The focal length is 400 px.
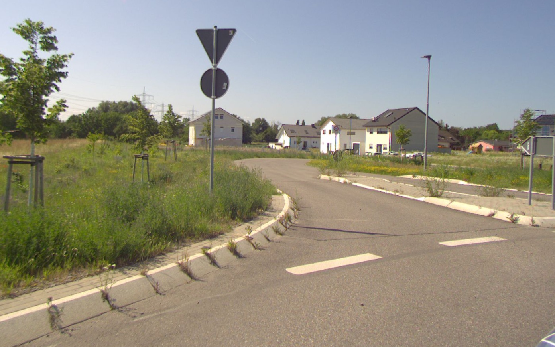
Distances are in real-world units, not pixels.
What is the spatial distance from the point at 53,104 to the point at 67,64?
116cm

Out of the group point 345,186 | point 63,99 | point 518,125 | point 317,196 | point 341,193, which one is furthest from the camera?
point 518,125

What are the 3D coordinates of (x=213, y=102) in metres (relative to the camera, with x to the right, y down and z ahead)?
(-1.28, -1.34, 7.69)

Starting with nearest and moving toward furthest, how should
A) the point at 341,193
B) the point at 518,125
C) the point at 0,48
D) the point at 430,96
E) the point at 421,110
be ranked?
the point at 0,48 < the point at 341,193 < the point at 430,96 < the point at 518,125 < the point at 421,110

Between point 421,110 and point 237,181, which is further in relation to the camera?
point 421,110

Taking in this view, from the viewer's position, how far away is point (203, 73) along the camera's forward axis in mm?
7751

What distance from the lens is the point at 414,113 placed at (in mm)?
73230

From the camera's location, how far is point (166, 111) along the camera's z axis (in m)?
29.6

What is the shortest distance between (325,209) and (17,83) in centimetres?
676

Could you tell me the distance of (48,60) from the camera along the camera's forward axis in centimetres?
717

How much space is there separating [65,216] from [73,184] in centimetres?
921

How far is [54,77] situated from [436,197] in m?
10.1

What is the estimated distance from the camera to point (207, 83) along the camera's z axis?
779 cm

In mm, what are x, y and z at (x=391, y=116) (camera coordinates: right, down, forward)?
(20827, -10242, 74953)

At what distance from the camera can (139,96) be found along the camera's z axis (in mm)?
18137

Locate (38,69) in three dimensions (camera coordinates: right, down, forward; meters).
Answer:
(-4.48, -1.86, 6.90)

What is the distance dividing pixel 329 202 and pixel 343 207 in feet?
2.79

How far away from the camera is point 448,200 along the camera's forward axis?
11.2m

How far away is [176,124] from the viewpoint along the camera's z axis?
99.4 feet

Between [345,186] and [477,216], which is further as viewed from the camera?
[345,186]

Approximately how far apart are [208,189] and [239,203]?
108 cm

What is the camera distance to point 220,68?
772cm
